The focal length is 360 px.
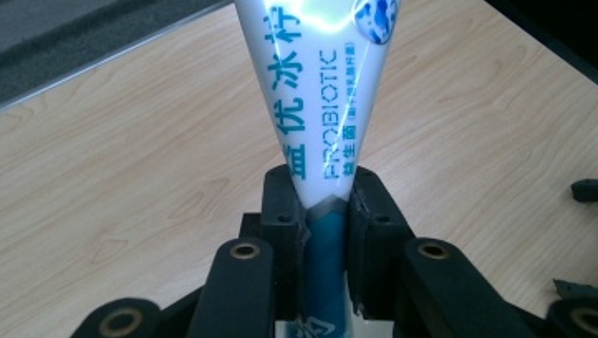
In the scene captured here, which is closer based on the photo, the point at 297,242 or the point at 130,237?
the point at 297,242

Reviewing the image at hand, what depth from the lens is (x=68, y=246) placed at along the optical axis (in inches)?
11.24

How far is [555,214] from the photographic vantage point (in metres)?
0.331

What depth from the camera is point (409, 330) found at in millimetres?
73

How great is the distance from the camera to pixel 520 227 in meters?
0.323

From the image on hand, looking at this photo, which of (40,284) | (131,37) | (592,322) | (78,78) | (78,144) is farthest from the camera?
(131,37)

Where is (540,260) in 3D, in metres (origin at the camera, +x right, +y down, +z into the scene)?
(0.205, 0.078, 0.311)

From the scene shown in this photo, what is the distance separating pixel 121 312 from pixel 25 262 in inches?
11.66

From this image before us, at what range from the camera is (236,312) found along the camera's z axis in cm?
5.5

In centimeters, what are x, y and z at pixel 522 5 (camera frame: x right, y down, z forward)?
(66.8, -48.8, 110.8)

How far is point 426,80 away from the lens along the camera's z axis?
38.8cm

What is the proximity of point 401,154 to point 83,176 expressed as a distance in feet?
0.962

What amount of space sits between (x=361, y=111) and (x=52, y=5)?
1551 millimetres

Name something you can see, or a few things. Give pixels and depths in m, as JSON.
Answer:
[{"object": "tube", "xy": [320, 82], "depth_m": 0.078}]

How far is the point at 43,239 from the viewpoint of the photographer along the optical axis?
0.938ft

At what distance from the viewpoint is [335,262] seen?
92 mm

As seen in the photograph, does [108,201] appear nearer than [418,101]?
Yes

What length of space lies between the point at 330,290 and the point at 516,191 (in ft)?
1.022
